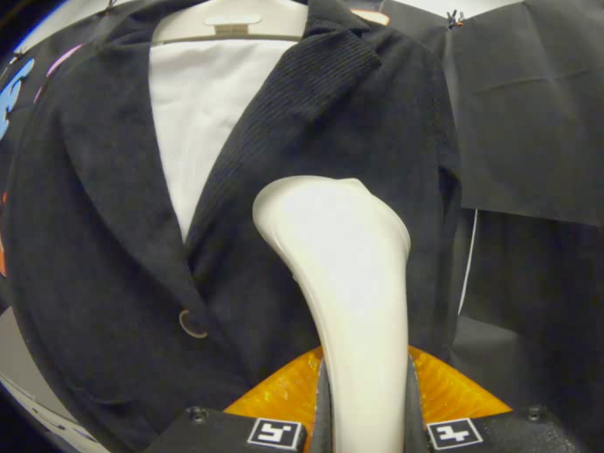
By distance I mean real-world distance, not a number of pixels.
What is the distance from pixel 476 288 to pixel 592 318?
1.248 ft

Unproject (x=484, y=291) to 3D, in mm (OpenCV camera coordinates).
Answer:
(503, 213, 655)

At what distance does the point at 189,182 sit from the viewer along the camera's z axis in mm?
149

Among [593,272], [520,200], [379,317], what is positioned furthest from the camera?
[520,200]

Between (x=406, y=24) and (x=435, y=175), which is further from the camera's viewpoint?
(x=406, y=24)

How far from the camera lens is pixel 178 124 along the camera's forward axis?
15.0cm

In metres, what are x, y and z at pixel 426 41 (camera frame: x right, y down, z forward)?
(0.321, -0.647, 0.609)

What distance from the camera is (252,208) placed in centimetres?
14.3

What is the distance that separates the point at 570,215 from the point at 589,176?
10.8 centimetres

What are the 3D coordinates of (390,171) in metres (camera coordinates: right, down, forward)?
(0.052, -0.039, 0.163)

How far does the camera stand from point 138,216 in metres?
0.14

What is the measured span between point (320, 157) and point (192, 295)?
0.358 ft

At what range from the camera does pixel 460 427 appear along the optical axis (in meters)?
0.05

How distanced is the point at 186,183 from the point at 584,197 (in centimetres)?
63.4

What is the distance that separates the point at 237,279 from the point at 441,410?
0.12 metres

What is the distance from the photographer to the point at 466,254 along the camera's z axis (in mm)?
718

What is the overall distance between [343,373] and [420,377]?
0.03m

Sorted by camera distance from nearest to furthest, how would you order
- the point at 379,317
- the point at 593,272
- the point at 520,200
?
1. the point at 379,317
2. the point at 593,272
3. the point at 520,200

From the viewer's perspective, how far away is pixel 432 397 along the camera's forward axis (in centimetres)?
7.7

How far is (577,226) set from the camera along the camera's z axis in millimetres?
370

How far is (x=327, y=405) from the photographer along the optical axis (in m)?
0.08

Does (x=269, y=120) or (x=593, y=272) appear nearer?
(x=269, y=120)

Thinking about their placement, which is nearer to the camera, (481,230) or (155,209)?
(155,209)
